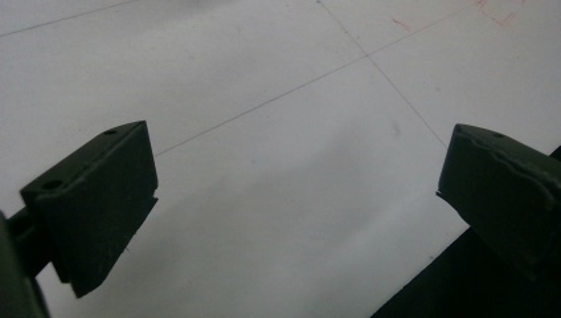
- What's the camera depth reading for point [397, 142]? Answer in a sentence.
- Measured from the camera, point [397, 142] is 15.3 centimetres away.
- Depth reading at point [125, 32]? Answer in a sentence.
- The distance from the camera to point [125, 32] is 15.1 centimetres.
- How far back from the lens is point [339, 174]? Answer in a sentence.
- Measured from the camera, point [339, 174] is 14.0 centimetres away.
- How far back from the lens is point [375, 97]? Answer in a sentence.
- The estimated depth of point [375, 97] from the camera is 16.3 centimetres.
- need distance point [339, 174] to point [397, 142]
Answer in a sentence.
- The distance of point [339, 174] from point [397, 142] is about 4.0 centimetres.
